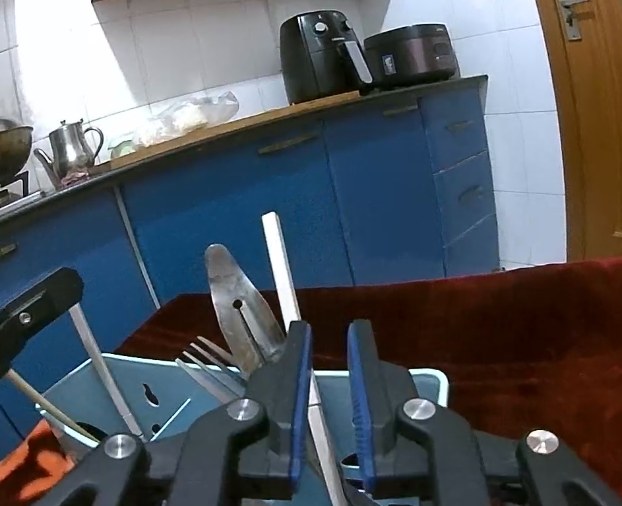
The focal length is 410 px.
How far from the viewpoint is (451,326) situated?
0.332 meters

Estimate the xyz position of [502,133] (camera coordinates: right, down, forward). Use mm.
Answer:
(692, -424, 1298)

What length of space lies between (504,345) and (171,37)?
1.249 meters

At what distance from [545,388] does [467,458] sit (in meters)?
0.215

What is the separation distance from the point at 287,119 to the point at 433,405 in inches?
31.71

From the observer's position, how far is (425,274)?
1.209m

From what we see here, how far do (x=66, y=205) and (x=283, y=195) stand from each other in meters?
0.443

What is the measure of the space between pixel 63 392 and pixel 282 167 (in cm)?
70.9

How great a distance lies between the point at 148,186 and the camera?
0.672m

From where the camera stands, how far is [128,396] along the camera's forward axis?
0.696ft

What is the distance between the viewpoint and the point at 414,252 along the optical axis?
3.799 ft

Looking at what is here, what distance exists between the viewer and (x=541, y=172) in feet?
4.070

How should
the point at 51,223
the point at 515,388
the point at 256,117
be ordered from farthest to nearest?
the point at 256,117 → the point at 51,223 → the point at 515,388

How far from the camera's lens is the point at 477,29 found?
117.9cm

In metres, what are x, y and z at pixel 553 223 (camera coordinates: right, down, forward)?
(0.880, -0.097, 1.283)

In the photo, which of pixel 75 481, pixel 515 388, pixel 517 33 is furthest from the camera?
pixel 517 33

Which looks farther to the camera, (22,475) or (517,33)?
(517,33)

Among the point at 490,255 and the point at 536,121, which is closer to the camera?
the point at 536,121

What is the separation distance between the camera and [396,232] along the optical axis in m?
1.094

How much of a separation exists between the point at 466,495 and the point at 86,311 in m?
0.714

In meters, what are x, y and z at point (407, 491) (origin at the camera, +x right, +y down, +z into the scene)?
(0.019, 0.048, 0.069)

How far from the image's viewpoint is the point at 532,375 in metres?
0.244
